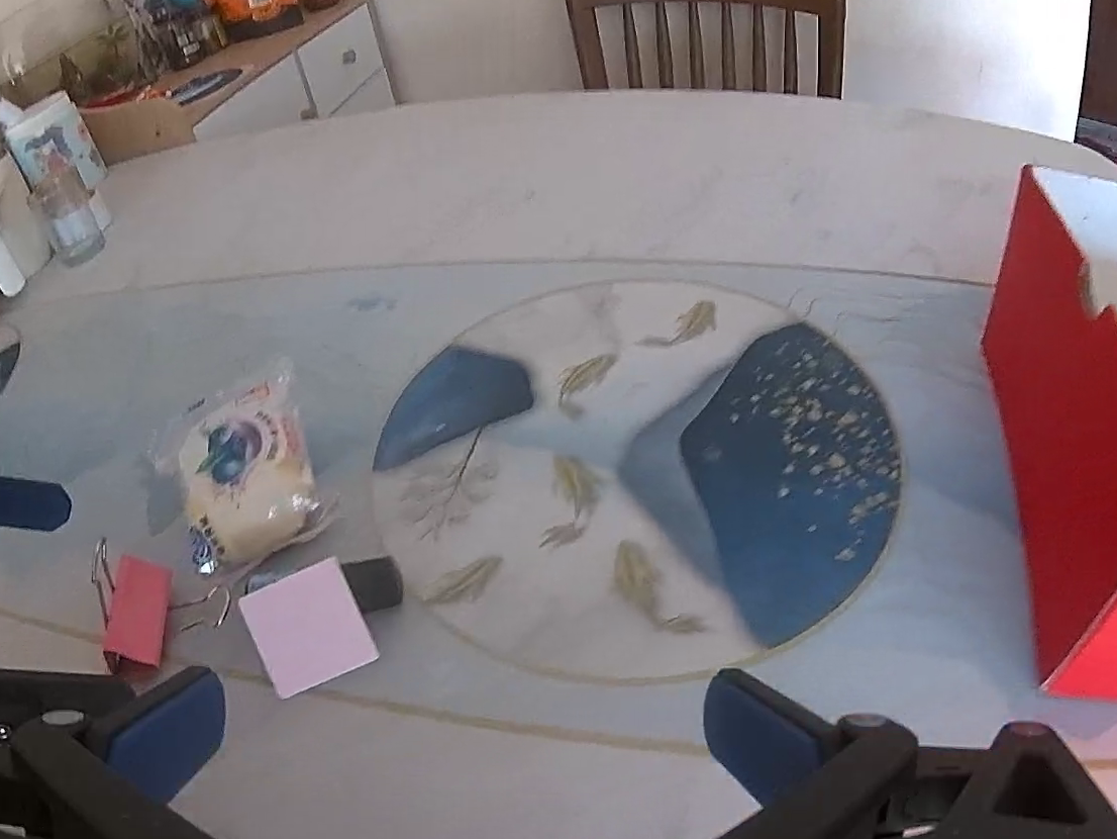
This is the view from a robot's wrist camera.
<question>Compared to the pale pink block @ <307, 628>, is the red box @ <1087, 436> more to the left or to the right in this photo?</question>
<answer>Right.</answer>
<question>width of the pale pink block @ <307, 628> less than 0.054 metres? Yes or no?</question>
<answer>Yes.</answer>
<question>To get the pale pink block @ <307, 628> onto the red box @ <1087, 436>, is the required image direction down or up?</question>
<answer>Up.</answer>
